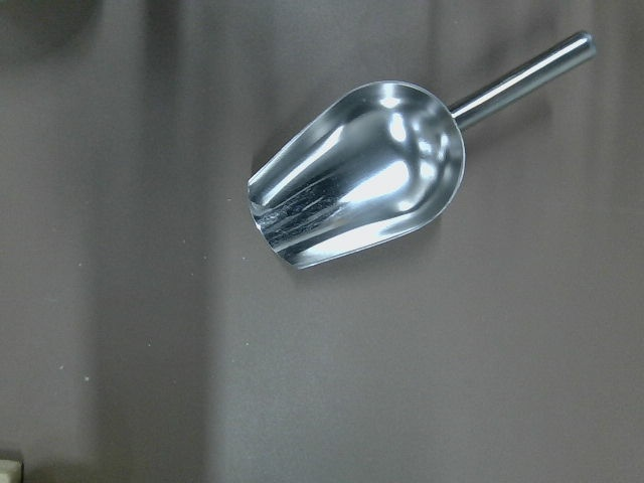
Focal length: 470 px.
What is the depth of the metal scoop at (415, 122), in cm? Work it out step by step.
True span ≈ 8.0 cm
Opposite edges: (383, 82), (461, 179)
Span in pixels = √((461 - 383)² + (179 - 82)²) = 124 px
Depth = focal length · true span / span in pixels = 470 · 8.0 / 124 = 30.3 cm
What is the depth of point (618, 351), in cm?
35.4
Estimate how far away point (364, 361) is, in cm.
34.5
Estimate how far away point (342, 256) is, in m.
0.324
